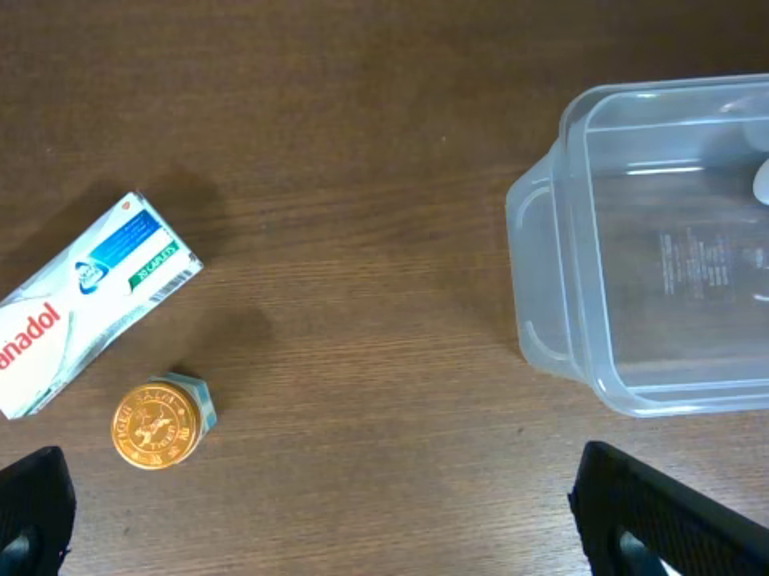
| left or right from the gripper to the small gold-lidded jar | Left |
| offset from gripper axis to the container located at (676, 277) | 21 centimetres right, then 6 centimetres down |
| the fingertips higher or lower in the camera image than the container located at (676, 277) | Lower |
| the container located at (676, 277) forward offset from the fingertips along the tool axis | 21 centimetres |
